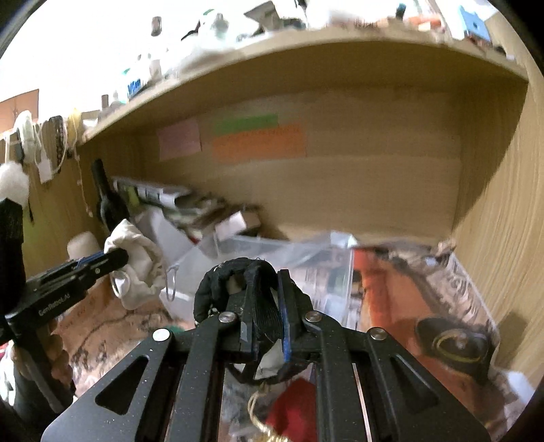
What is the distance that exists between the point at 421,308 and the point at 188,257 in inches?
15.11

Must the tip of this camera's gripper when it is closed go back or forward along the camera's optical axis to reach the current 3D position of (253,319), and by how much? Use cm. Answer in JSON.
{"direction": "back", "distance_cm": 5.1}

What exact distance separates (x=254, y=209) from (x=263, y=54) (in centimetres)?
33.5

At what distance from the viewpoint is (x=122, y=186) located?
1.312 ft

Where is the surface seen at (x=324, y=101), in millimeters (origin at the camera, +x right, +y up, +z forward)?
(102, 219, 314)

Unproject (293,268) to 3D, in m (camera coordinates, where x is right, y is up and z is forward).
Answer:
(0.049, -0.081, 0.387)

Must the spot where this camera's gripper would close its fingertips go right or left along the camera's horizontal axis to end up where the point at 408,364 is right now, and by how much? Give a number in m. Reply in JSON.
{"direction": "right", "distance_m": 0.046}

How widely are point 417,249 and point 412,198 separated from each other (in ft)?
0.352

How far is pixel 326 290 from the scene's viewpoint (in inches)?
12.89

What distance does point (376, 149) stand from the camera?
12.57 inches

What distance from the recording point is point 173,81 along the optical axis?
0.572ft

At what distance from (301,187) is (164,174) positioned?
37.0cm

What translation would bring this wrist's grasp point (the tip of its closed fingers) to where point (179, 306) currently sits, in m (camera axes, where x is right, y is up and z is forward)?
(-0.126, -0.079, 0.137)

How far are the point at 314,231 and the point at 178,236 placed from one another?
28.2 centimetres

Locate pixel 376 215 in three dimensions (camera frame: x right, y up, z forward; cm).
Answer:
(21.4, 1.9, 37.1)

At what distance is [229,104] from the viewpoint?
37.5 cm

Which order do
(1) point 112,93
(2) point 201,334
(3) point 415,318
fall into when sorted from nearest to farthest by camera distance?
(2) point 201,334
(3) point 415,318
(1) point 112,93

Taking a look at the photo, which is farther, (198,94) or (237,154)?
(237,154)

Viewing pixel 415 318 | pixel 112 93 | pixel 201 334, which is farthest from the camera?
pixel 112 93

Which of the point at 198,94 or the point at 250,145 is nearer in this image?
the point at 198,94

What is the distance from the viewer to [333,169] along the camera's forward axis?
36.7 centimetres

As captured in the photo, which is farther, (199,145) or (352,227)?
(199,145)

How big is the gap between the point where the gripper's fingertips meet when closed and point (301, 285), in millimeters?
235

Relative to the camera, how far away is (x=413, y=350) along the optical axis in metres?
0.185

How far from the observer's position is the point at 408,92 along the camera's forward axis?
24.5cm

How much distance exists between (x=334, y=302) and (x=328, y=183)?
0.708ft

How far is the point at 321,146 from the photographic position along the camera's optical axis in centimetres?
35.6
